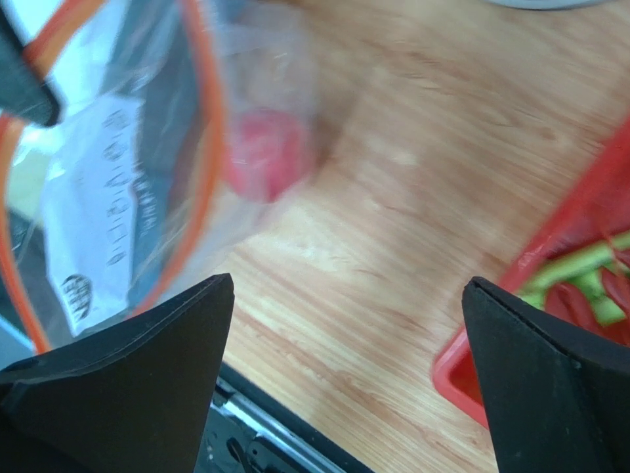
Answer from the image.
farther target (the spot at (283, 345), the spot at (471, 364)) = The spot at (283, 345).
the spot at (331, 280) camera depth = 16.6 inches.
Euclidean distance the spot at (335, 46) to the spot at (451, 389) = 12.1 inches.
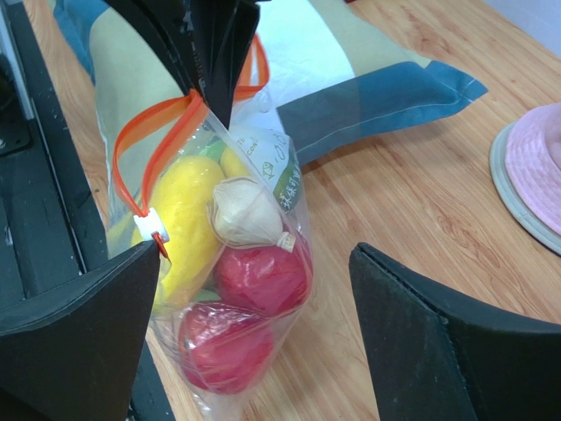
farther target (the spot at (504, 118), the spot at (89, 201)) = The spot at (504, 118).
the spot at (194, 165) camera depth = 9.1 inches.
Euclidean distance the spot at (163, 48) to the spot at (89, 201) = 12.6 inches.
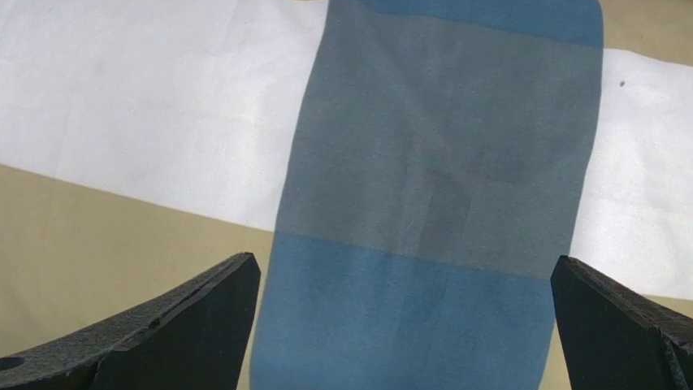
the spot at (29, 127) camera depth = 12.1 inches.
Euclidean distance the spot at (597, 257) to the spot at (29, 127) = 12.6 inches.
